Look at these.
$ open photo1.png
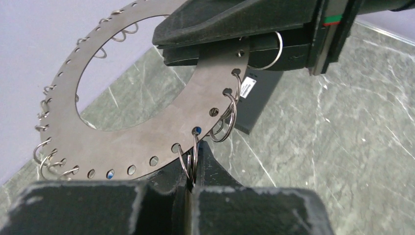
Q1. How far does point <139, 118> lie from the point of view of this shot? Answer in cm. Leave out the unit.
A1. 45.0

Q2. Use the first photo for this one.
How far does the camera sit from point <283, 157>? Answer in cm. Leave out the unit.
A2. 38.3

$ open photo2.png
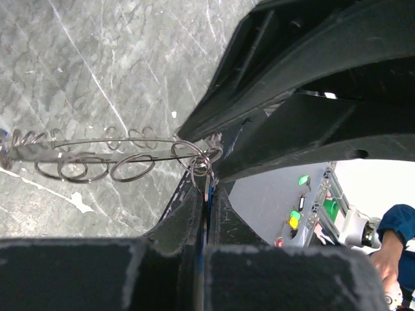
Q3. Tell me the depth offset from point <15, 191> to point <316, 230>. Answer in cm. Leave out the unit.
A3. 59.6

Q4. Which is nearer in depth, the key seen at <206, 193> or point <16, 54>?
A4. key seen at <206, 193>

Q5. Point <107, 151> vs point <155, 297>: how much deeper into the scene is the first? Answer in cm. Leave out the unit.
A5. 31.4

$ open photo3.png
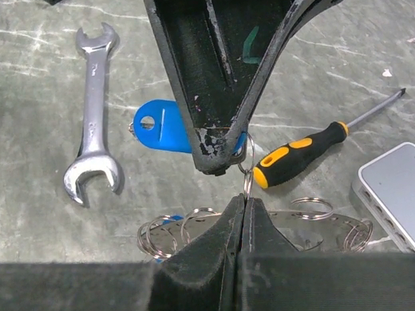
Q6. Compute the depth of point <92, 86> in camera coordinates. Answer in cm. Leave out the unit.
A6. 38.2

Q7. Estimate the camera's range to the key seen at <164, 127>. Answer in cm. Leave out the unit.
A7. 15.5

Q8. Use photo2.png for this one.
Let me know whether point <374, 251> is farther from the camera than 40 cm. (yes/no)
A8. Yes

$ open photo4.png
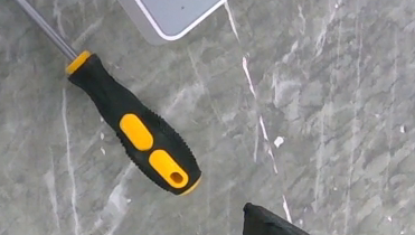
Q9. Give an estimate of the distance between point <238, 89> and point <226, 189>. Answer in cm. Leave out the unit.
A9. 6.7

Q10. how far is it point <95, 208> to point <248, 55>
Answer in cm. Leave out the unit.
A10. 14.3

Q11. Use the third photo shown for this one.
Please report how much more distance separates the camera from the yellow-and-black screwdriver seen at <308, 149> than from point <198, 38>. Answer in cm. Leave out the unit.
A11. 15.0

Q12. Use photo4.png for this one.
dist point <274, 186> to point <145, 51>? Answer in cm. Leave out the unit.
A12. 13.1

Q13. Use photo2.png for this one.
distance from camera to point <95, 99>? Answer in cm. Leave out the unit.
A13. 34.0

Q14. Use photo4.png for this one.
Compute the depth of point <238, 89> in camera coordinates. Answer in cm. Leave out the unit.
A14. 33.2

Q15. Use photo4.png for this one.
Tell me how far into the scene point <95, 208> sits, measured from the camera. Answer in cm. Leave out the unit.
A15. 28.5

